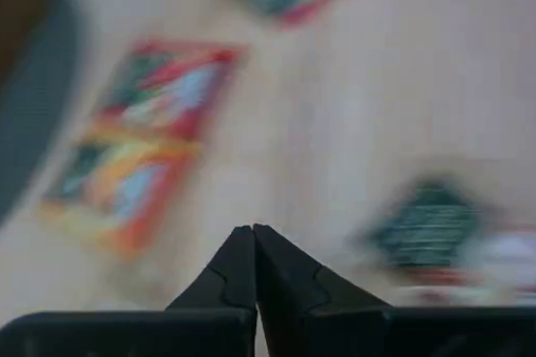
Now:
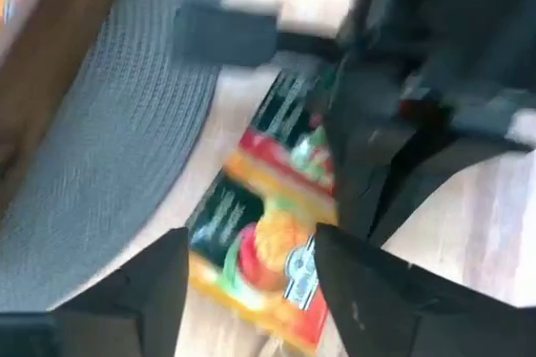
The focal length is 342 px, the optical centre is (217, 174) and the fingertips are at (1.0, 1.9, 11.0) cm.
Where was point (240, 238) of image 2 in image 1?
[83, 182]
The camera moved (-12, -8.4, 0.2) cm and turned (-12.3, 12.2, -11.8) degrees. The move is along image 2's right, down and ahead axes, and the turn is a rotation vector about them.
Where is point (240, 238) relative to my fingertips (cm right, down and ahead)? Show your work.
Same point in image 1: (83, 182)
Lens distortion: small
Corrected for the turn = (83, 182) rotated by (12.3, -12.2, 11.8) degrees = (-6, 64)
Shift in x = -6 − 240 = -246 px
Pixels from centre = -6 − 217 = -223 px
Depth = (focal length × move right − pixels from centre × move ahead) / shift = (342 × (-12) − (-223) × 0.2) / (-246) = (-4104 − (-44.6)) / (-246) = -4059.4 / (-246) = 16.5 cm
Right of the camera = (x − centre x) × depth / focal length = (240 − 217) × 16.5 / 342 = 1.1 cm
Down from the camera = (y − centre y) × depth / focal length = (238 − 174) × 16.5 / 342 = 3.1 cm
Offset = (right, down, depth) − fingertips = (1.1, 3.1, 16.5) − (1.0, 1.9, 11.0) = (0.1, 1.2, 5.5) cm
Is that point where the fingertips would close? no
